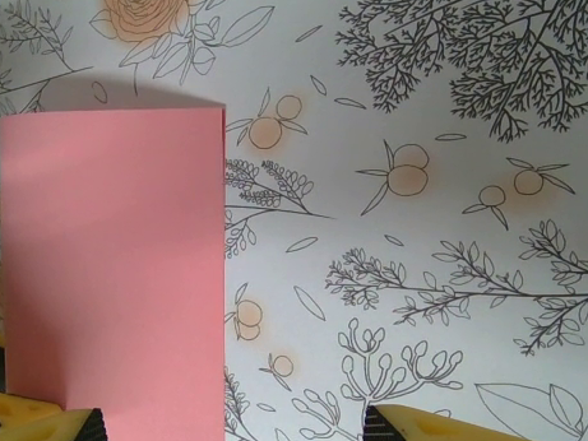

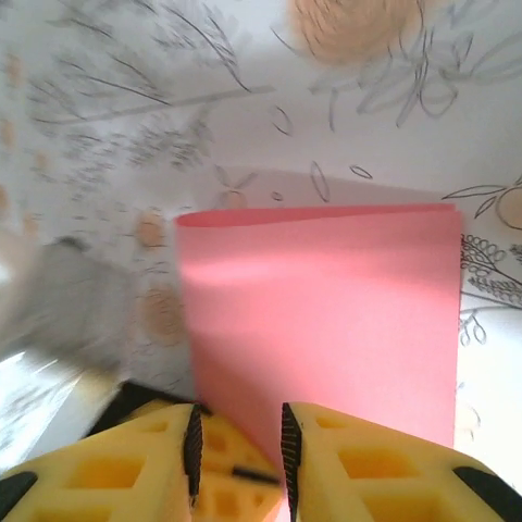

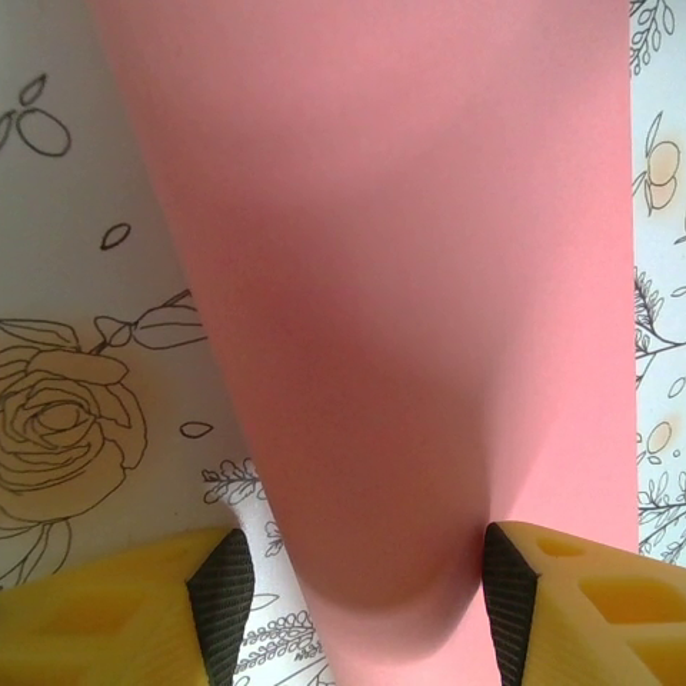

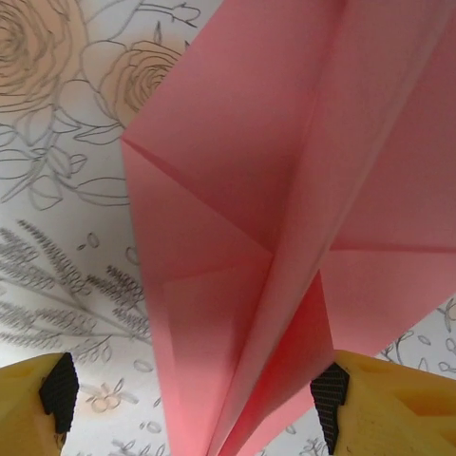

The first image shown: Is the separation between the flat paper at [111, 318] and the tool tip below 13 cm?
yes
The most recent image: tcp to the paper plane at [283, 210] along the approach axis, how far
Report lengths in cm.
Along the gripper's pointing direction, the paper plane at [283, 210] lies ahead of the fingertips by 3.9 cm.
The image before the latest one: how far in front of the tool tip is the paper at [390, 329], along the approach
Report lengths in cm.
The forward offset of the paper at [390, 329] from the gripper's fingertips along the gripper's pointing direction is 0.9 cm.
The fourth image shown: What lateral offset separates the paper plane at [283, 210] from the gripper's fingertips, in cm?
Laterally, the paper plane at [283, 210] lies away from the gripper tips by 2.8 cm to the right.
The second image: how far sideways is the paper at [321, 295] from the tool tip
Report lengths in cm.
With respect to the gripper tips, the lateral displacement of the paper at [321, 295] is 2.6 cm to the right.
